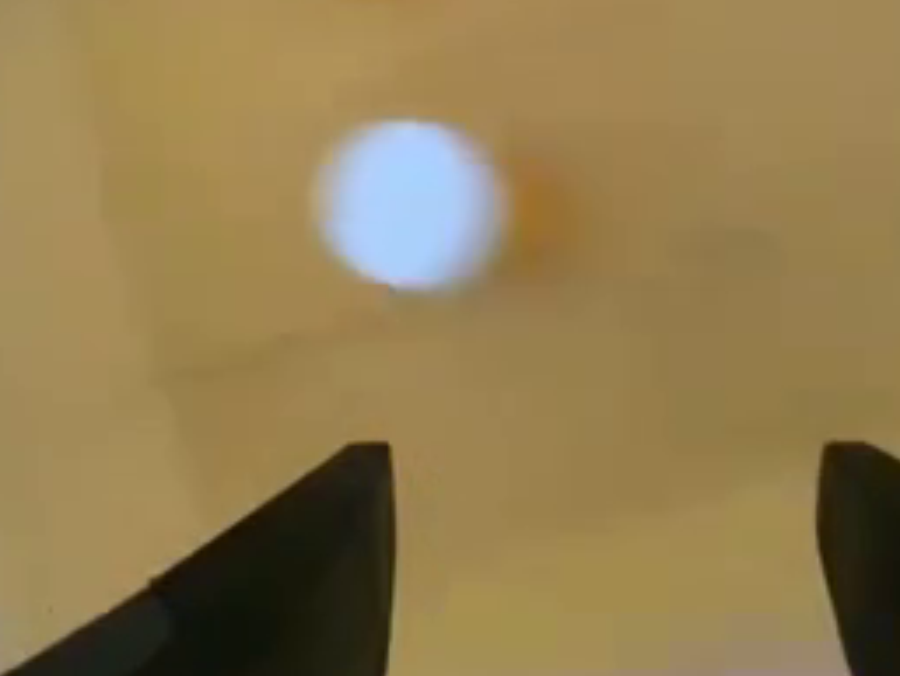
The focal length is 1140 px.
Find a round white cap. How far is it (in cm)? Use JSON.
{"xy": [411, 201], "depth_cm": 17.5}
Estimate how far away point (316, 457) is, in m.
0.25
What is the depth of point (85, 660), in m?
0.07
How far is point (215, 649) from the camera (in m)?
0.07
